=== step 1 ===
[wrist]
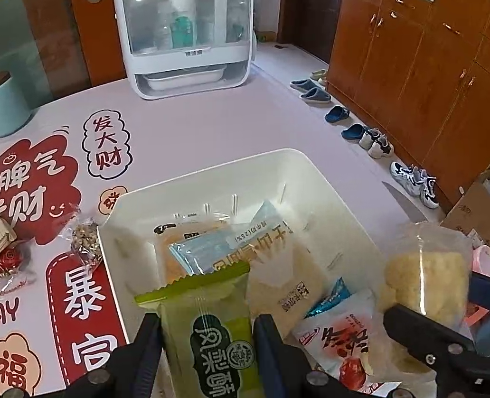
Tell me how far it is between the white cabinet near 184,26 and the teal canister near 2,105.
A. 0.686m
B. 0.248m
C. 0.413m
C.
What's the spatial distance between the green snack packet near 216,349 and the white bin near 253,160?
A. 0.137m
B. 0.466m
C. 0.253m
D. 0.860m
C.
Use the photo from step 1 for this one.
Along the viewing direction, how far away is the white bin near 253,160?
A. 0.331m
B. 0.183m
A.
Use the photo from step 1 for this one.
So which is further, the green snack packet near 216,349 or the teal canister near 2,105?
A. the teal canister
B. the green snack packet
A.
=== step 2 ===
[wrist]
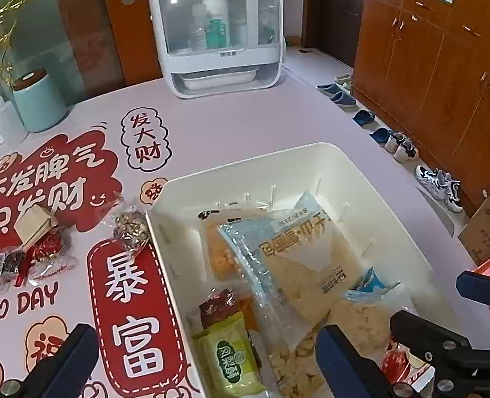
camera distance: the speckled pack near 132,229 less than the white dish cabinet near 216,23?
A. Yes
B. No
A.
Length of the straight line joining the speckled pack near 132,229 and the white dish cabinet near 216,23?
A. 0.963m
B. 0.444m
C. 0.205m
B.
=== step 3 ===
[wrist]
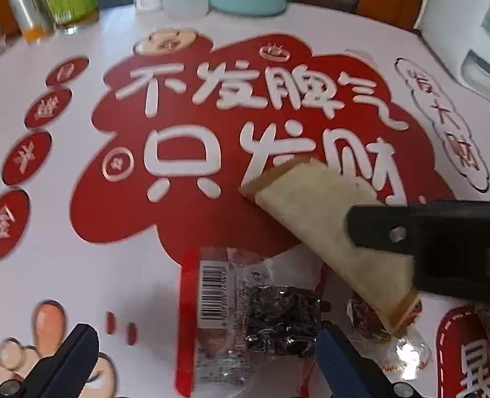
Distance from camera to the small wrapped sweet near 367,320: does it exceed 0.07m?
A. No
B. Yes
B.
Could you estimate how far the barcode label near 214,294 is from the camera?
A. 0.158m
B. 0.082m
A.
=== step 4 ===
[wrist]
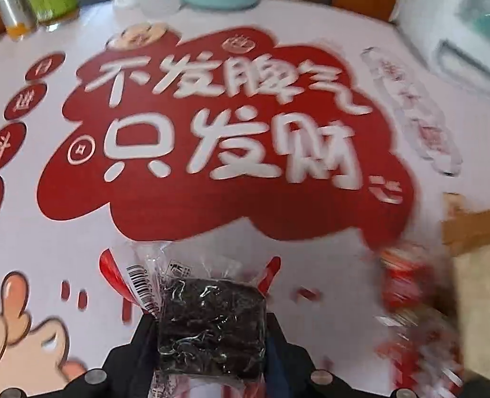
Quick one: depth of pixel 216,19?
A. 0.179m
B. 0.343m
B.
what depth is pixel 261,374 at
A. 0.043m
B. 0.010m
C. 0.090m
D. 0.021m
C.
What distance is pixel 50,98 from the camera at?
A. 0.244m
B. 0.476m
A.
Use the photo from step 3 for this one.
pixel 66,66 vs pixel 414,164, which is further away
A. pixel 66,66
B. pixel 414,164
A.
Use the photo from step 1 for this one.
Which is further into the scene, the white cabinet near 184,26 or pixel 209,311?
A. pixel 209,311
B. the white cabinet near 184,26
B.
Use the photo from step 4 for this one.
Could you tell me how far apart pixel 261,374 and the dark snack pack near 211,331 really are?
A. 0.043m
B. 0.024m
B.
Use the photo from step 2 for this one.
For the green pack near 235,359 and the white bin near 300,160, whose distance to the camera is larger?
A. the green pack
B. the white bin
B.
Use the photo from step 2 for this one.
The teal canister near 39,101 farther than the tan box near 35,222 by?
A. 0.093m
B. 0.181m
B.
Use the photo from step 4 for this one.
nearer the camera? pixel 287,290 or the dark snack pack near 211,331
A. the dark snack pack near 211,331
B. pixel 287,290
A.
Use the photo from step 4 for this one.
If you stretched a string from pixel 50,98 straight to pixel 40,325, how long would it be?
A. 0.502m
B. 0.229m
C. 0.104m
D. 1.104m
B.
